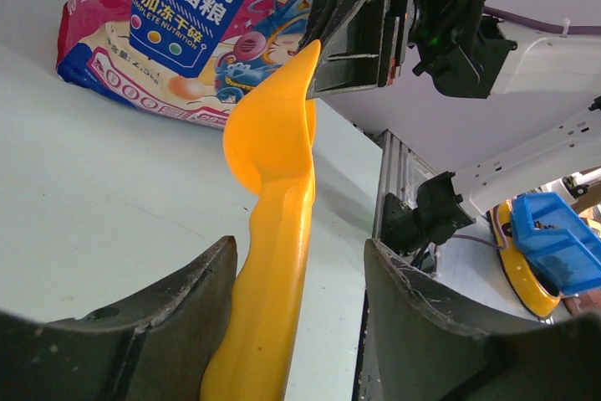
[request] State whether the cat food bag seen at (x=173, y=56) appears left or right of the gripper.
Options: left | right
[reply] left
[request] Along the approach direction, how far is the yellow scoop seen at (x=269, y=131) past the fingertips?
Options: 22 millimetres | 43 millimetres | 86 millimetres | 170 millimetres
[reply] 43 millimetres
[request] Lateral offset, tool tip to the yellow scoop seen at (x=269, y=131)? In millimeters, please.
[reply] Left by 14 millimetres
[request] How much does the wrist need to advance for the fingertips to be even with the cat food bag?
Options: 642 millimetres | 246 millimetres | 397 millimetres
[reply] 246 millimetres
